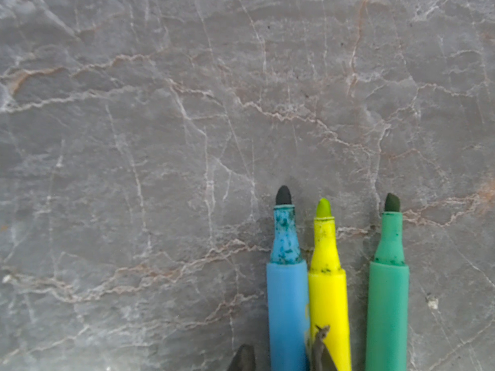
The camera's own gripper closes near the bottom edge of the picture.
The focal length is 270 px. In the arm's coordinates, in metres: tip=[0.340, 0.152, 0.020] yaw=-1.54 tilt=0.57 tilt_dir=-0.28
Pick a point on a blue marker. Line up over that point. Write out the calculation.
Blue marker: pixel (288, 328)
Spot straight below the gripper: (278, 361)
Gap right in the image ~ 0.003 m
Gap up in the image ~ 0.011 m
Image right, in the arm's axes = (cos(yaw), sin(yaw)) = (cos(-1.54), sin(-1.54)) = (0.031, -1.000)
Image up, in the arm's axes = (-sin(yaw), cos(yaw)) = (1.000, 0.031)
Move = gap right * image right + gap up * image up = 0.003 * (0.031, -1.000) + 0.011 * (1.000, 0.031) = (0.011, -0.003) m
Goal = tip + move = (0.340, 0.152) + (0.011, -0.003) = (0.351, 0.149) m
Distance to move = sqrt(0.011**2 + (-0.003)**2) = 0.011 m
Lined up already (within 0.02 m)? 0.011 < 0.02, so yes
